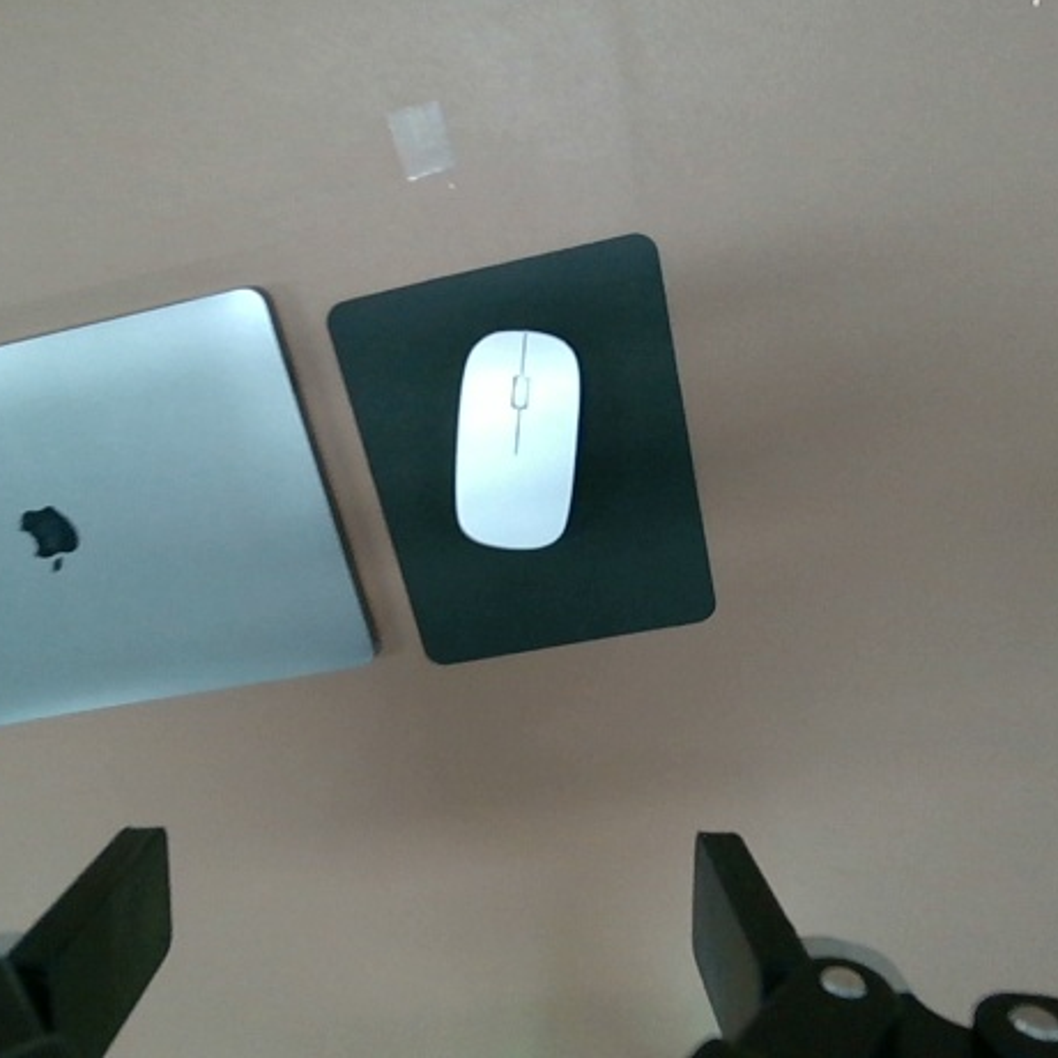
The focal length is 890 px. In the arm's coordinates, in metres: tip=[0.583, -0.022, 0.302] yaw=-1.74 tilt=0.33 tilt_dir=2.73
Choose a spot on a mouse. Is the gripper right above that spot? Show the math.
Mouse: pixel (520, 373)
Where the gripper would land: (515, 409)
Error right in the image ≈ 0.002 m
Error up in the image ≈ 0.016 m
Image right, in the arm's axes = (cos(yaw), sin(yaw)) = (cos(-1.74), sin(-1.74)) = (-0.168, -0.986)
Image up, in the arm's axes = (-sin(yaw), cos(yaw)) = (0.986, -0.168)
Move = error right × image right + error up × image up = 0.002 × (-0.168, -0.986) + 0.016 × (0.986, -0.168) = (0.015, -0.005) m
Goal = tip + move = (0.583, -0.022) + (0.015, -0.005) = (0.598, -0.027) m
Distance to move = √(0.015² + (-0.005)²) = 0.016 m
Lined up (within 0.02 m)? 0.016 < 0.02, so yes
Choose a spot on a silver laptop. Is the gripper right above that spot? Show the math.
Silver laptop: pixel (77, 518)
Where the gripper would land: (515, 409)
Error right in the image ≈ -0.236 m
Error up in the image ≈ -0.063 m
Image right, in the arm's axes = (cos(yaw), sin(yaw)) = (cos(-1.74), sin(-1.74)) = (-0.168, -0.986)
Image up, in the arm's axes = (-sin(yaw), cos(yaw)) = (0.986, -0.168)
Move = error right × image right + error up × image up = -0.236 × (-0.168, -0.986) + (-0.063) × (0.986, -0.168) = (-0.022, 0.243) m
Goal = tip + move = (0.583, -0.022) + (-0.022, 0.243) = (0.561, 0.221) m
Distance to move = √((-0.022)² + 0.243²) = 0.244 m
Lined up (within 0.02 m)? 0.244 ≥ 0.02, so no
